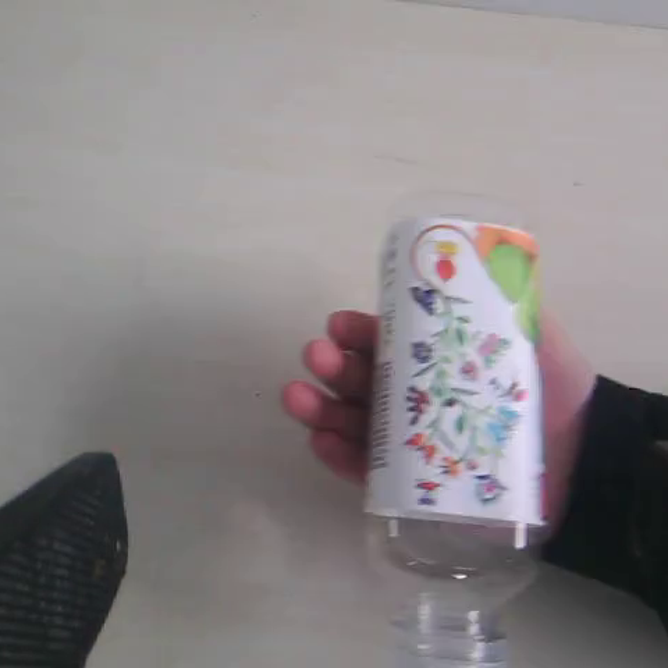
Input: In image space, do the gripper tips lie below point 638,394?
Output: Yep.
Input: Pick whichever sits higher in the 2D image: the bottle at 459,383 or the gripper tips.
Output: The bottle at 459,383 is higher in the 2D image.
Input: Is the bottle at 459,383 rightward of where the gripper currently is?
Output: yep
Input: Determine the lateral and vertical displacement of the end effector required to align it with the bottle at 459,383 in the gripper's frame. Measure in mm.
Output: You'd move 28 mm right and 26 mm down.
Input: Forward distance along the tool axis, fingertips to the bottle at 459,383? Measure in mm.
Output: 95 mm or so.
